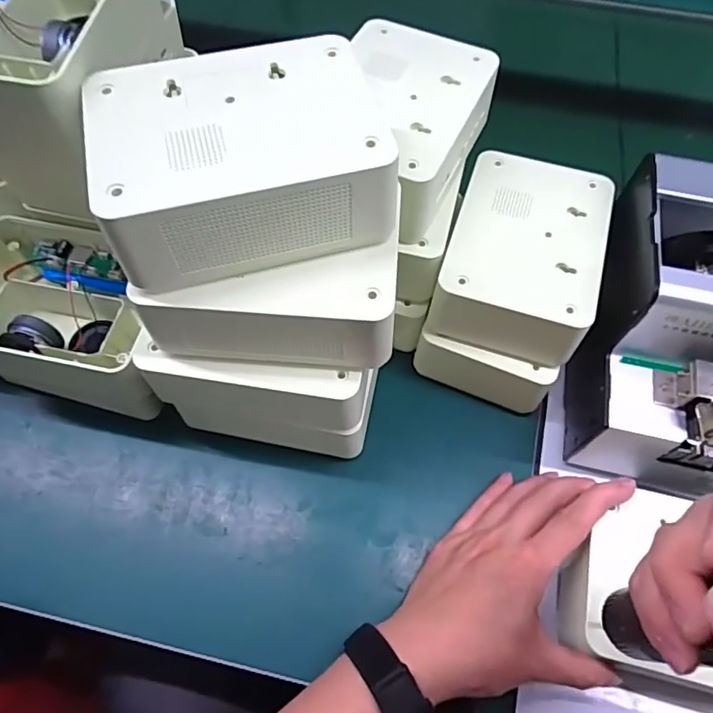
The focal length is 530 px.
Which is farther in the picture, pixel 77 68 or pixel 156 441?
pixel 156 441

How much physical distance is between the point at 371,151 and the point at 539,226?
176 millimetres

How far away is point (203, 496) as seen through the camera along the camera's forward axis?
39.0 centimetres

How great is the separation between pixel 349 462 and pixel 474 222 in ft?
0.656

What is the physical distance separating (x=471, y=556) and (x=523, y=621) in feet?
0.151

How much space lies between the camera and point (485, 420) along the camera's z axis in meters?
0.429

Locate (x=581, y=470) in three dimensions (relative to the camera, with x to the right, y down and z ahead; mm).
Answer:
(166, 84, 392)

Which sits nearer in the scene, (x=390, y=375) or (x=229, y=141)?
(x=229, y=141)

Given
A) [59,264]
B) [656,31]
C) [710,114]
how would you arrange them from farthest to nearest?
1. [656,31]
2. [710,114]
3. [59,264]

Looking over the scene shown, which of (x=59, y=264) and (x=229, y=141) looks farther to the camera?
(x=59, y=264)

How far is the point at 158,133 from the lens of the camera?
9.71 inches

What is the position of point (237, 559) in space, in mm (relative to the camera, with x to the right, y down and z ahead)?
(-83, 141, 369)

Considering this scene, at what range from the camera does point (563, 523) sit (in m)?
0.326

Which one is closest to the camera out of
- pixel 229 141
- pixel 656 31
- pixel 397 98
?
pixel 229 141

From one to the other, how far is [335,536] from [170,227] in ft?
0.825

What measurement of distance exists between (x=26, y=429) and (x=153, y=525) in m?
0.127

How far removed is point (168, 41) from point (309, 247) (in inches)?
8.03

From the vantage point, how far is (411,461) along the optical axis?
0.417m

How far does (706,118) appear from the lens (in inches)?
24.58

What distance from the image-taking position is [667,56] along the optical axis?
2.330ft

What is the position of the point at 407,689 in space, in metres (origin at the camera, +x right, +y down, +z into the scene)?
(0.026, 0.171, 0.273)

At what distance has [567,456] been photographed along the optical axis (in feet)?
1.303

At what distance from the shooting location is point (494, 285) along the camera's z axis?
350mm
